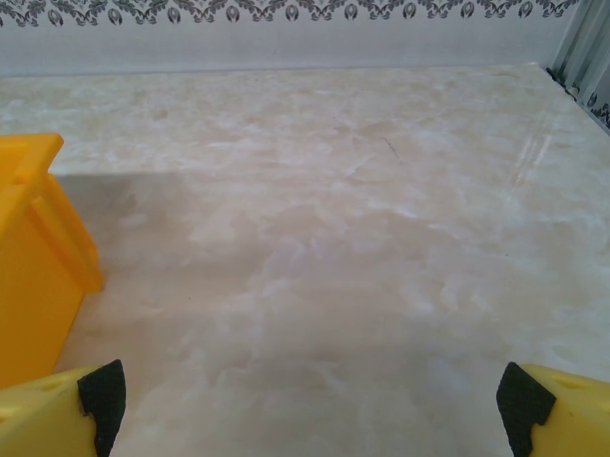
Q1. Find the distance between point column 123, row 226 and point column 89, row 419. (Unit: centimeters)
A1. 18.7 cm

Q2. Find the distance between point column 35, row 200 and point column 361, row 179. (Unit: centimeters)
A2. 19.3 cm

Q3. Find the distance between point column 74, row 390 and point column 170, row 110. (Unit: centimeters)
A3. 31.4 cm

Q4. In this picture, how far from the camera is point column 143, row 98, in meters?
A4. 0.365 m

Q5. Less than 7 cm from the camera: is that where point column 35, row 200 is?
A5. no

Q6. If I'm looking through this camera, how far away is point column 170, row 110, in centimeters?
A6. 34.9 cm

